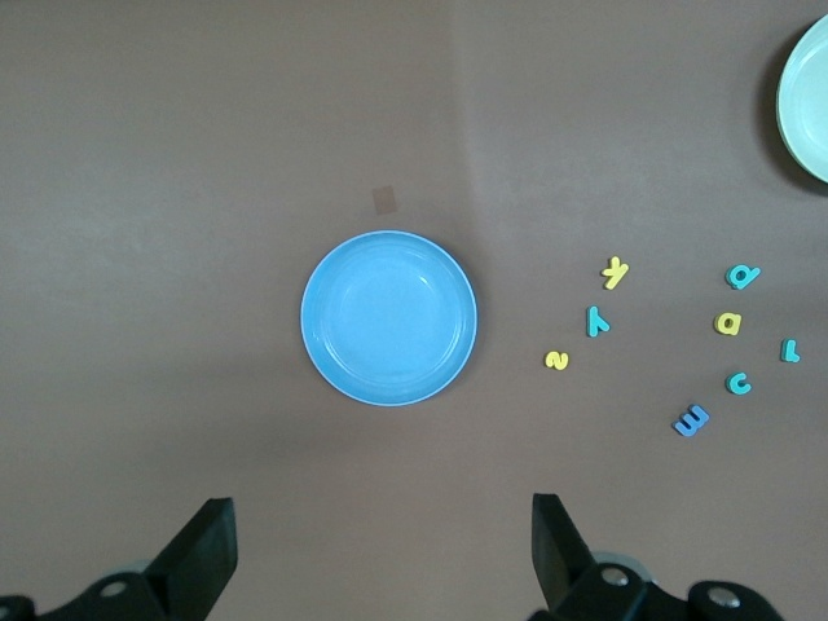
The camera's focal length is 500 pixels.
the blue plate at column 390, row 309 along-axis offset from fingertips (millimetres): 418
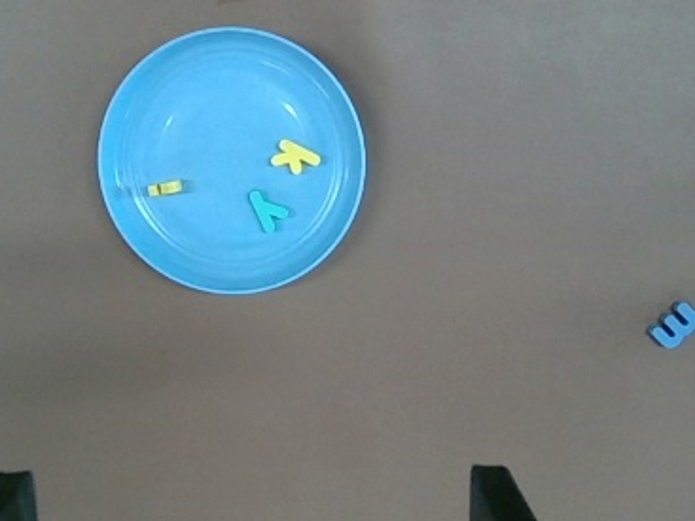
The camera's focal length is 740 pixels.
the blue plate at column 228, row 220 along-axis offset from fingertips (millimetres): 404
